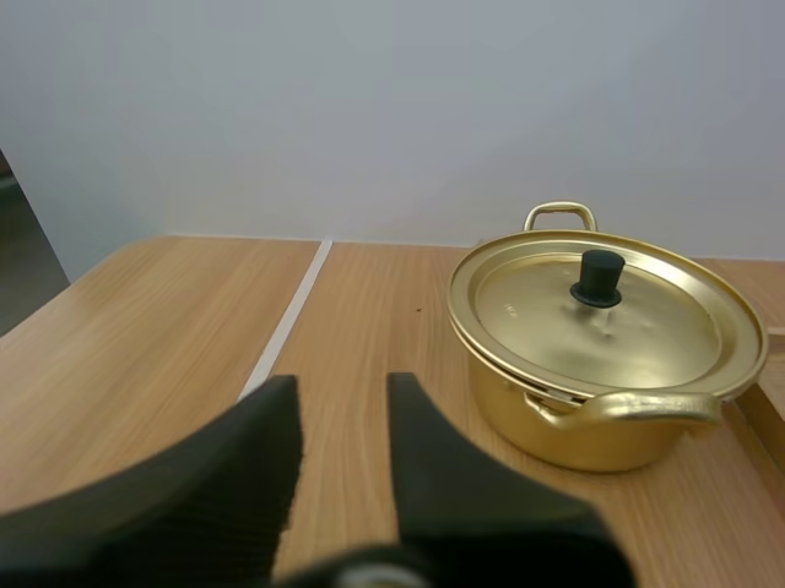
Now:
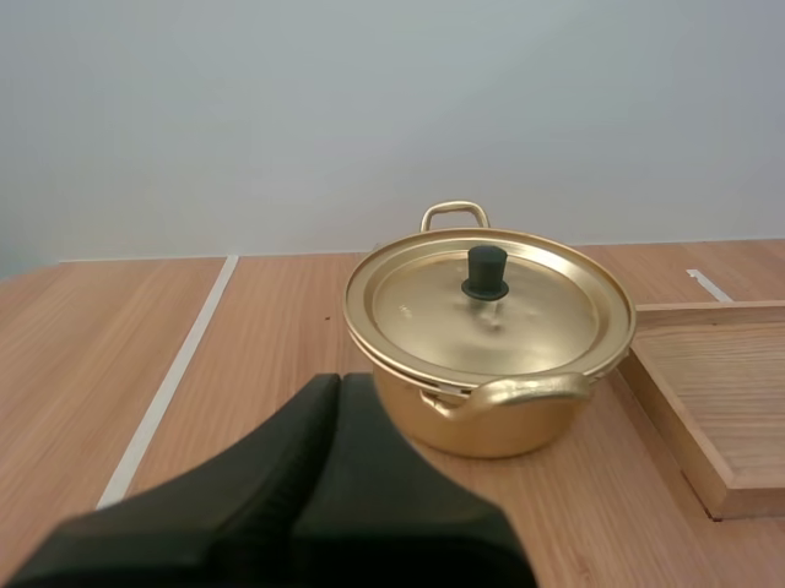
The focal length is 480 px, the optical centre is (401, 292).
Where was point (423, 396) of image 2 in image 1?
[527, 399]
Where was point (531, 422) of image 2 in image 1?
[639, 439]
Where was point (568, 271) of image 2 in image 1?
[687, 285]
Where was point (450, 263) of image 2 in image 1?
[556, 266]
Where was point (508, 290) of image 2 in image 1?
[621, 299]
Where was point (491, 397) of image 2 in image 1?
[608, 409]
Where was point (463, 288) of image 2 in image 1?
[571, 292]
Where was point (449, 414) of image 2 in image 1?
[555, 421]
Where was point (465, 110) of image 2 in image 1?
[578, 107]
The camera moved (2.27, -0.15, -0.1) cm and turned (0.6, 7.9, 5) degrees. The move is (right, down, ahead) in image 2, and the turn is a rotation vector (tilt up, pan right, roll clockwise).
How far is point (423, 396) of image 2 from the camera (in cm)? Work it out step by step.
Same point in image 1: (527, 399)
Lens distortion: small
With the camera's turn undone = (527, 399) rotated by (-0.6, -7.9, -5) degrees = (467, 393)
Disparity in x = 467 - 423 = 44 px
Pixels from centre = 467 - 401 = 66 px
Depth = (focal length × move right - pixels from centre × move ahead) / disparity = (480 × 2.27 - 66 × (-0.1)) / 44 = (1089.6 - (-6.6)) / 44 = 1096.2 / 44 = 24.9 cm
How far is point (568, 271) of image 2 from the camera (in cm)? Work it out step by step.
Same point in image 1: (687, 285)
Lens distortion: small
With the camera's turn undone = (687, 285) rotated by (-0.6, -7.9, -5) degrees = (602, 270)
Disparity in x = 602 - 568 = 34 px
Pixels from centre = 602 - 401 = 201 px
Depth = (focal length × move right - pixels from centre × move ahead) / disparity = (480 × 2.27 - 201 × (-0.1)) / 34 = (1089.6 - (-20.1)) / 34 = 1109.7 / 34 = 32.6 cm
